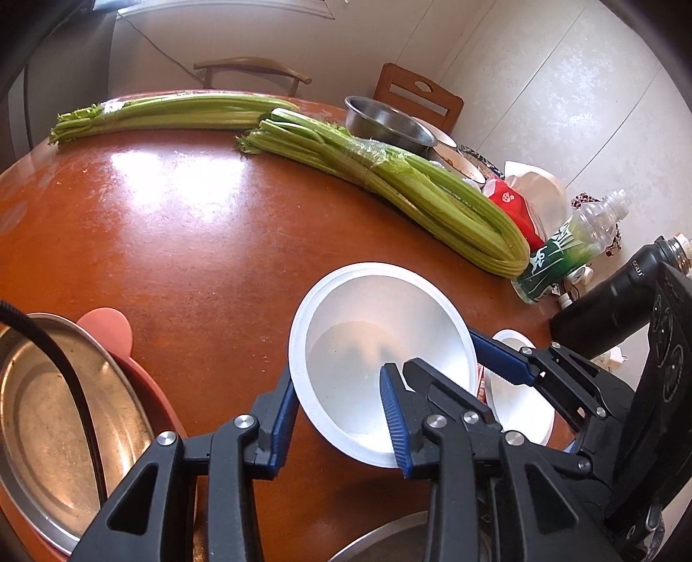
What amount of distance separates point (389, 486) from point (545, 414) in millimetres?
152

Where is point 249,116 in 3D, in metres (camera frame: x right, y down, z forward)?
(-0.124, -0.245, 0.270)

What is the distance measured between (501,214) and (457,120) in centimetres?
101.8

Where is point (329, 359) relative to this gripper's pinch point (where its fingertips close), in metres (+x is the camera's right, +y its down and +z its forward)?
(-0.008, -0.001, 0.021)

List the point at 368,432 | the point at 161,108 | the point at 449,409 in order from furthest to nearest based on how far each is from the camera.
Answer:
the point at 161,108, the point at 368,432, the point at 449,409

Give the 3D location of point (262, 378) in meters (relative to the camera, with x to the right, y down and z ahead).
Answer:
(-0.051, 0.048, 0.157)

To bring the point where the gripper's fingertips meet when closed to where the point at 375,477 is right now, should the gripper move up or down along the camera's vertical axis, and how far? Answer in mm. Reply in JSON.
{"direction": "down", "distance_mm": 82}

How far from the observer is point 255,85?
78.5 centimetres

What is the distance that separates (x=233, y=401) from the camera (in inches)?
5.62

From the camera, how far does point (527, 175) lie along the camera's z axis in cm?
29.9

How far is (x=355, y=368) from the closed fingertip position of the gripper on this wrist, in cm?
2.9

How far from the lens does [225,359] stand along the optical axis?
0.154m

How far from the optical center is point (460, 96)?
33.78 inches

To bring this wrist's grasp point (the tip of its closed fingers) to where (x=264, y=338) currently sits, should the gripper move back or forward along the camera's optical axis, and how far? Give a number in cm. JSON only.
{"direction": "forward", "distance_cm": 4.1}

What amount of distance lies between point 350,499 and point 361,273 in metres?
0.142

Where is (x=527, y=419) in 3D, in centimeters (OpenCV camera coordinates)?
(16.0, 10.2, 17.3)

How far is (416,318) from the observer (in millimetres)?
163

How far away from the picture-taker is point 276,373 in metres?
0.162

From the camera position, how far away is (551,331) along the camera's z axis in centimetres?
32.7

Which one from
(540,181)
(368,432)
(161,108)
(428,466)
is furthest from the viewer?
(540,181)

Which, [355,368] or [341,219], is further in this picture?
[341,219]

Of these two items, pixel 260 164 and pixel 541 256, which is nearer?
pixel 260 164

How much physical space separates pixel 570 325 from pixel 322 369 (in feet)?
1.266

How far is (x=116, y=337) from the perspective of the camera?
3.92 inches

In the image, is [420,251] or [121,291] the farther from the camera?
[420,251]

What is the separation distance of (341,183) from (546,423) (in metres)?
0.333

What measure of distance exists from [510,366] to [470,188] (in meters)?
0.238
